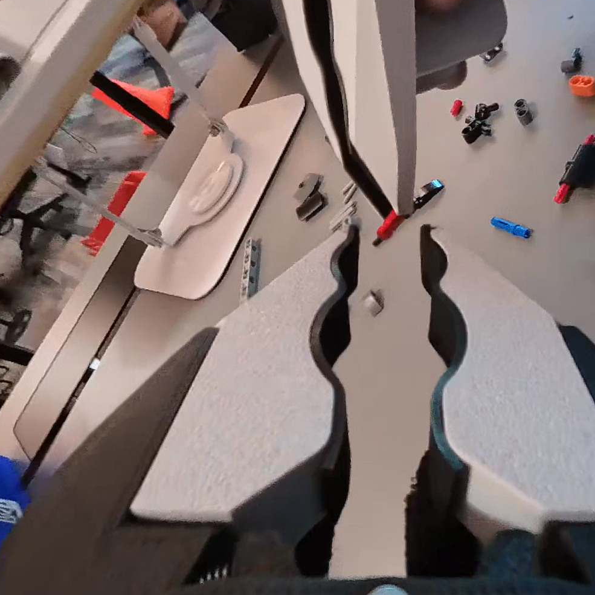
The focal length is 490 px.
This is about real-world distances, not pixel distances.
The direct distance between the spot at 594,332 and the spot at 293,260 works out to 0.230 metres.
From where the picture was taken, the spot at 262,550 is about 0.061 metres away.
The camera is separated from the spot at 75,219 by 3.804 metres.
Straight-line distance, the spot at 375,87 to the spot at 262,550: 0.115 metres.
